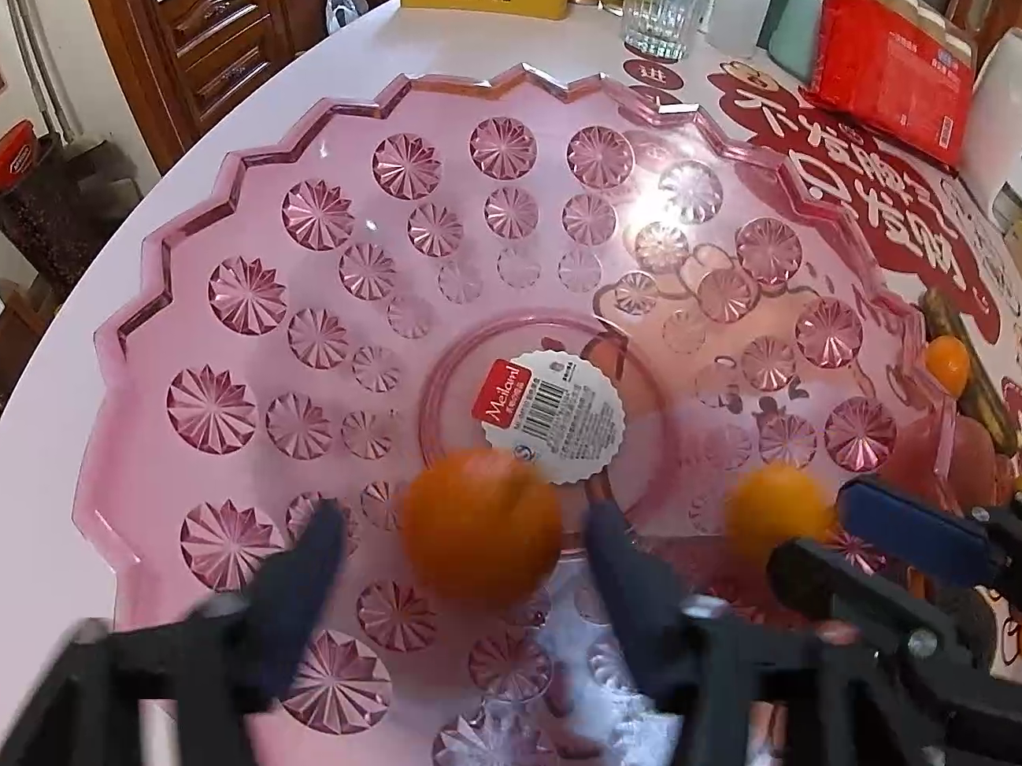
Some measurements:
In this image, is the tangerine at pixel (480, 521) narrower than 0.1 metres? yes
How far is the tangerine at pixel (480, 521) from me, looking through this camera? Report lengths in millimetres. 113
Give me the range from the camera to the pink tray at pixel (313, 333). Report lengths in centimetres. 16.5
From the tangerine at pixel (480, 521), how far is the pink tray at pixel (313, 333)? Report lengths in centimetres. 9.2
